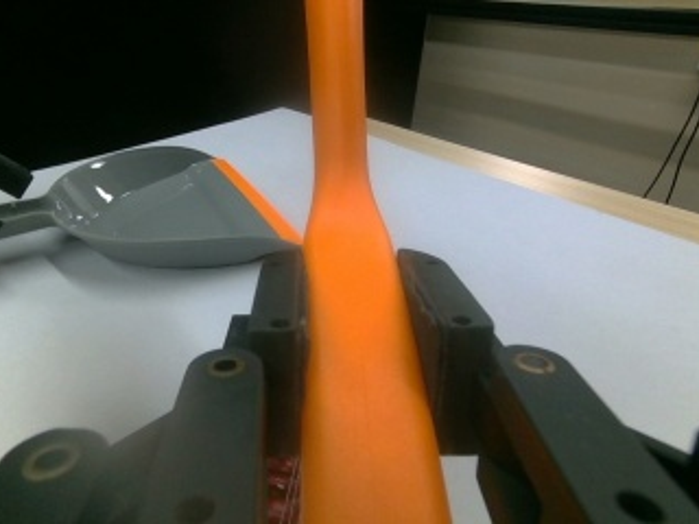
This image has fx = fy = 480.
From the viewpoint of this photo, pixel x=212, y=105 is 84.3 centimeters away.
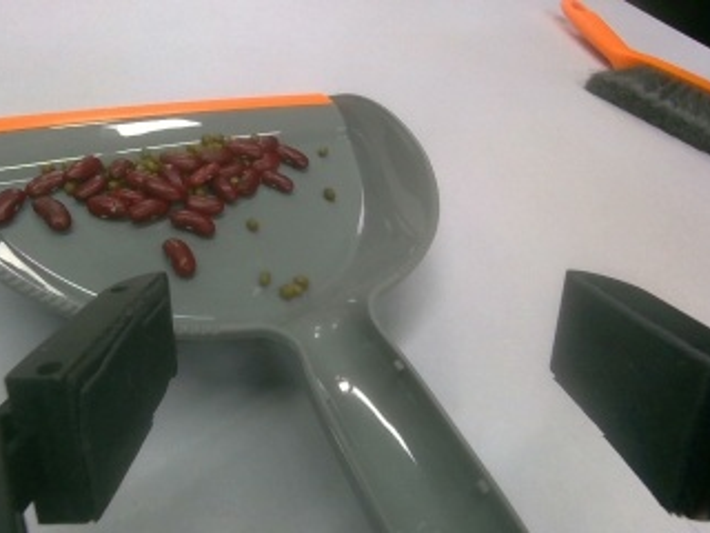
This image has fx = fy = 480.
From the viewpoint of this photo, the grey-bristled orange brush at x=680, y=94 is 37.2 centimeters away.
